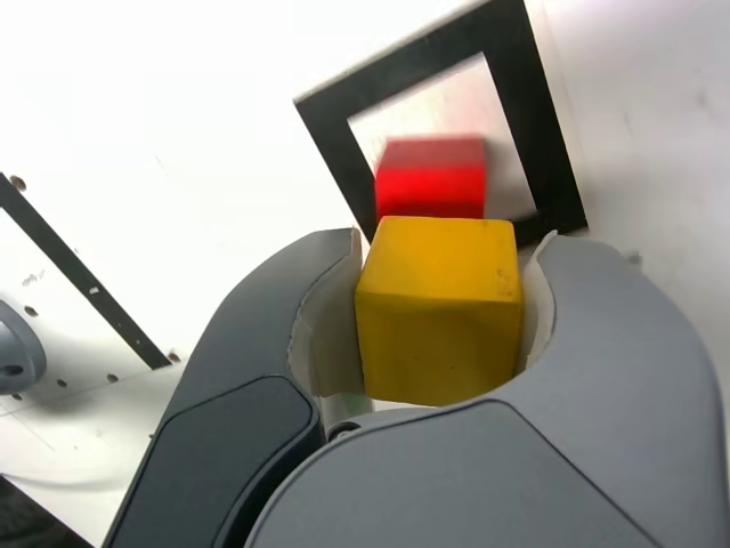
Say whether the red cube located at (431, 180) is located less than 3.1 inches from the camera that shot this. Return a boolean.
False
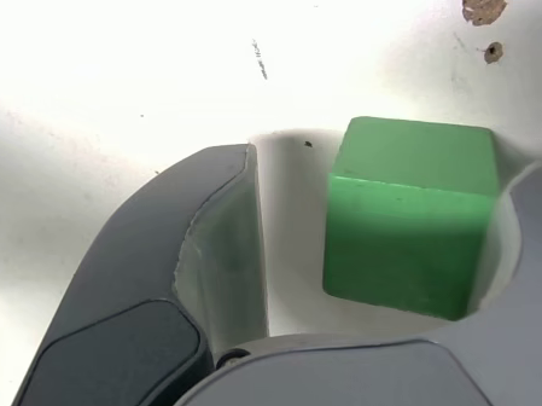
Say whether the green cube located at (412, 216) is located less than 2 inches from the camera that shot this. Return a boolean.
False
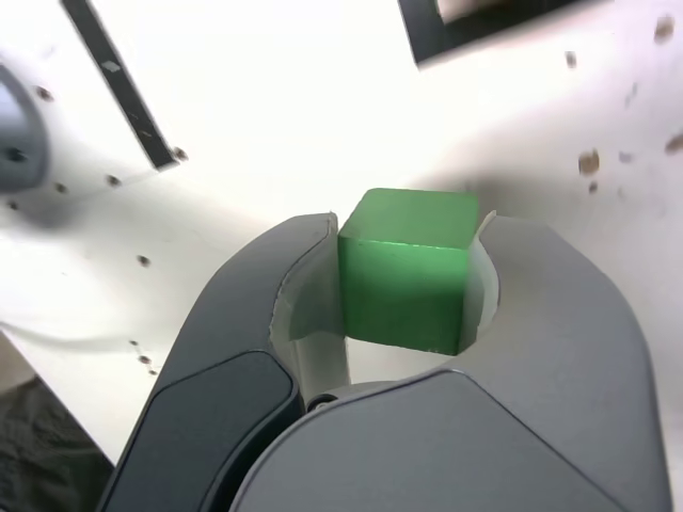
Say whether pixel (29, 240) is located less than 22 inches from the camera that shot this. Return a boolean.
True
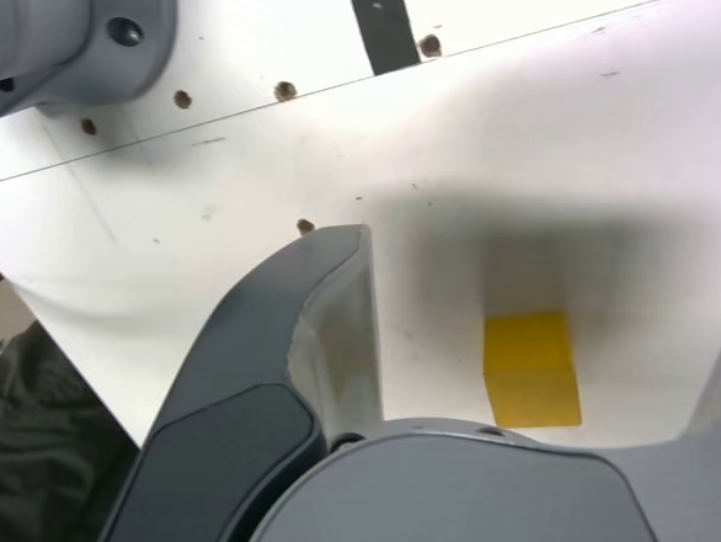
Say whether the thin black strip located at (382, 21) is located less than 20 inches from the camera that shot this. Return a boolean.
True
